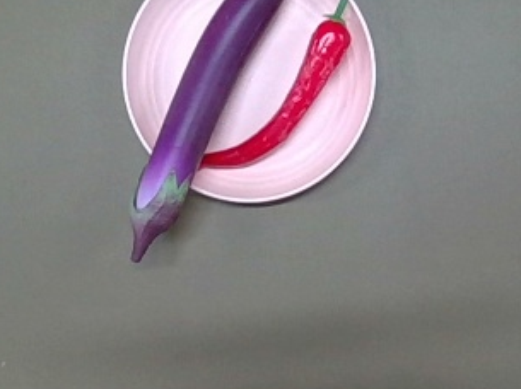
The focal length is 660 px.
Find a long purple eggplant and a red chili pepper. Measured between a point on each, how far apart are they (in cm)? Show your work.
Long purple eggplant: pixel (234, 29), depth ≈ 49.4 cm
Red chili pepper: pixel (330, 43), depth ≈ 50.3 cm
Difference across the image ≈ 7.2 cm
Depth difference = 50.3 − 49.4 = 0.9 cm
Straight-line distance = √(difference across the image² + depth difference²) = √(7.2² + 0.9²) = 7.3 cm
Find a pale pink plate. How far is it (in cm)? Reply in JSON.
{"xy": [173, 16], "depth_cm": 52.5}
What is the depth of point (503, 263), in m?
0.542
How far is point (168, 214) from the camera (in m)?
0.492
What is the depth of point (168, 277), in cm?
55.6
